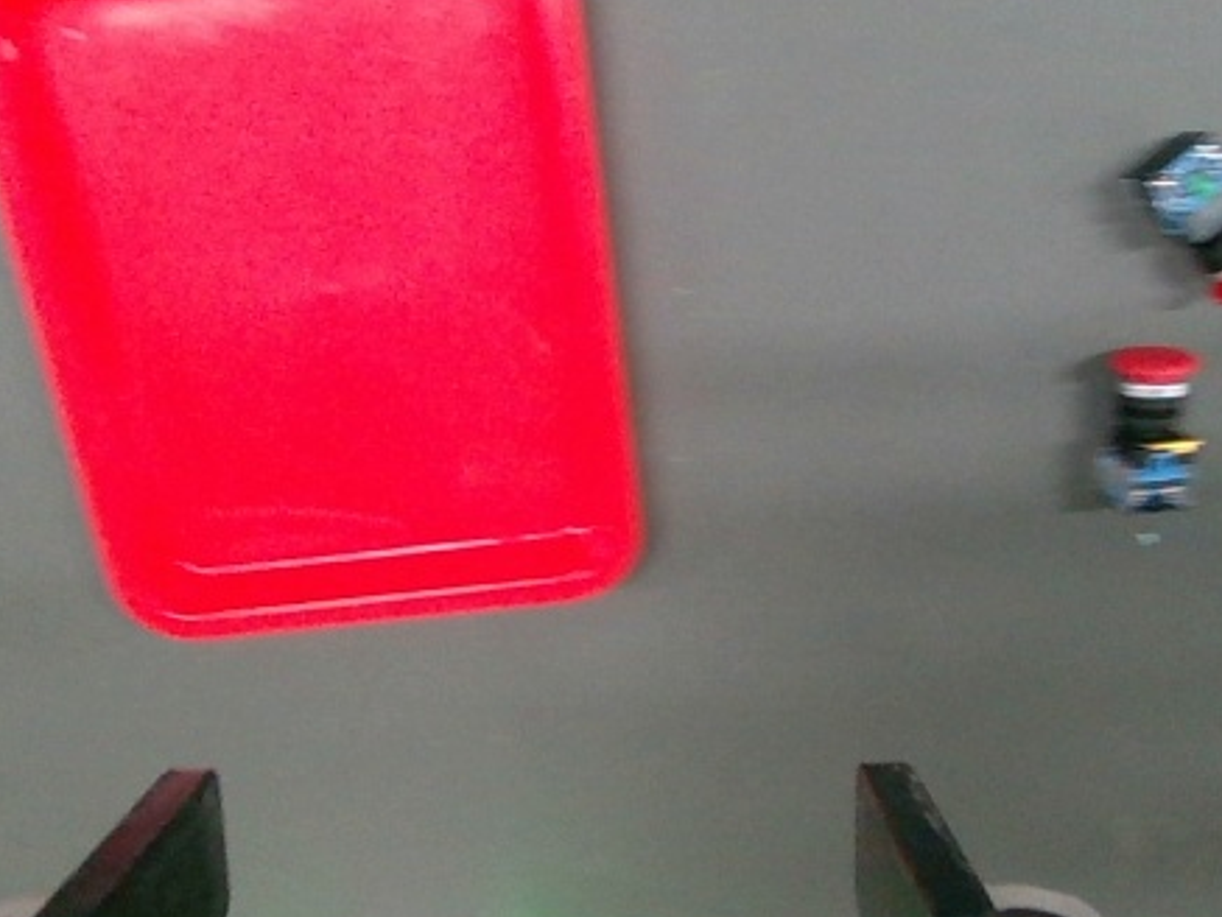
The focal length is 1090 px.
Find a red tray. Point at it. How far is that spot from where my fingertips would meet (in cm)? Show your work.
Where the fingertips would meet: at (544, 838), depth ~ 16.4 cm
Red tray: at (289, 143), depth ~ 50.0 cm
Forward = object depth - fingertip depth = 50.0 - 16.4 = 33.6 cm
Right of the fingertips ~ -13.9 cm
Down from the fingertips ~ -19.4 cm
Straight-line distance = sqrt(forward**2 + right**2 + down**2) = sqrt(33.6**2 + (-13.9)**2 + (-19.4)**2) = 41.2 cm
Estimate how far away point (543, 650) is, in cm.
58.5
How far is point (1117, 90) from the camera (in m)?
0.497
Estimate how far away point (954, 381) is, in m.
0.540
